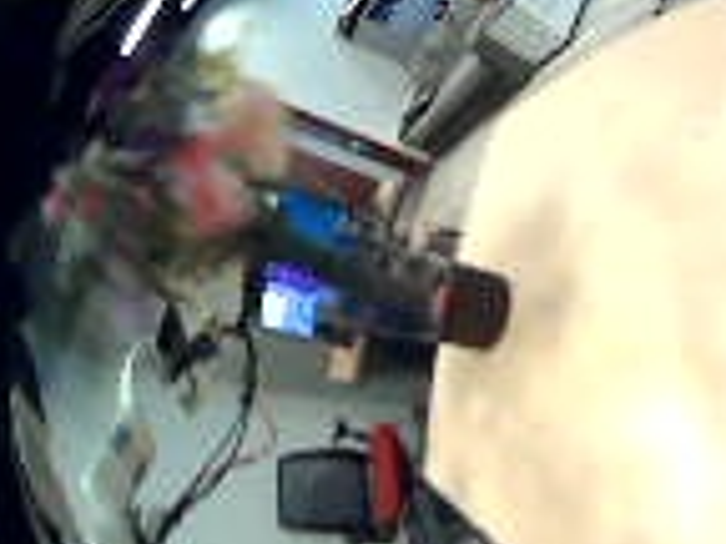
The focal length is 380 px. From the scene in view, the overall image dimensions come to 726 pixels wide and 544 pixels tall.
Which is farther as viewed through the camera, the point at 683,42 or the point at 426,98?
the point at 426,98

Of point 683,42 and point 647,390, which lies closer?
point 647,390

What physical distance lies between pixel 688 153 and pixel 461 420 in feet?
1.720

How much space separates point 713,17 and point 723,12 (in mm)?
15

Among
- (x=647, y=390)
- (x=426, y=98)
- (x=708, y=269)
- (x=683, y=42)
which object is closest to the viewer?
(x=708, y=269)

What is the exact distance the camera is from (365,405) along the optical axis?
280.2cm

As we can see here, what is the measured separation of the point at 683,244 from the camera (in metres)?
0.245

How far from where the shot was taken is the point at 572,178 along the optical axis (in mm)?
459

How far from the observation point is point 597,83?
0.479m

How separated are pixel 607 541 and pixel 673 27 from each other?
2.055 ft

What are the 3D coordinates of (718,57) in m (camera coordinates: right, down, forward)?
(0.313, -0.255, 0.257)

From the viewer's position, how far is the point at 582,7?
8.037 feet

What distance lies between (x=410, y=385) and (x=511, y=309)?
2.484 m

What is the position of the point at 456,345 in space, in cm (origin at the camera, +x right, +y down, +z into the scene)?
(12.5, 10.2, 55.5)

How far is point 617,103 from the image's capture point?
41.2 cm

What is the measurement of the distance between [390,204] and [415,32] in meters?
3.577

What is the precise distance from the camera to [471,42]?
2760 mm

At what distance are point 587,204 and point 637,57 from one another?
0.762ft

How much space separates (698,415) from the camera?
0.628 ft

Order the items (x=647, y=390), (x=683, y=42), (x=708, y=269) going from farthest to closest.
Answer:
(x=683, y=42) → (x=647, y=390) → (x=708, y=269)

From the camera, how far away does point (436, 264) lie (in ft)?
1.760

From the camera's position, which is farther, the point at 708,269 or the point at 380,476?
the point at 380,476

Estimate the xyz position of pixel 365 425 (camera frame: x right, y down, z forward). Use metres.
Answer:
(-0.059, 0.973, 2.699)
